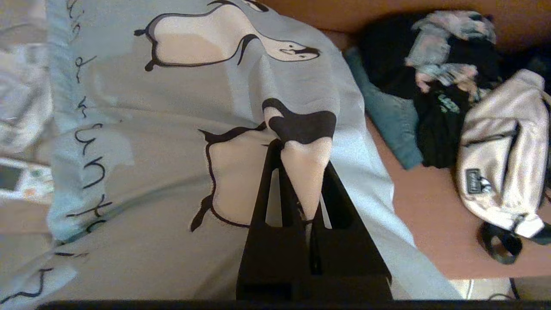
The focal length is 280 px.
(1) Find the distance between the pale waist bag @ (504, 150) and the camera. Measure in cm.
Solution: 48.3 centimeters
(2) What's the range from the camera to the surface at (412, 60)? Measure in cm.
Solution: 49.1 centimeters
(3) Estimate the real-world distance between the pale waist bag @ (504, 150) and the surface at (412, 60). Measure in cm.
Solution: 22.9 centimeters
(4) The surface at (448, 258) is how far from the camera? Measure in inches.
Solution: 21.6 inches
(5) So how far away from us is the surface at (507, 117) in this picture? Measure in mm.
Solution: 485 millimeters
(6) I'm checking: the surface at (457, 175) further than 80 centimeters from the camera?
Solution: no
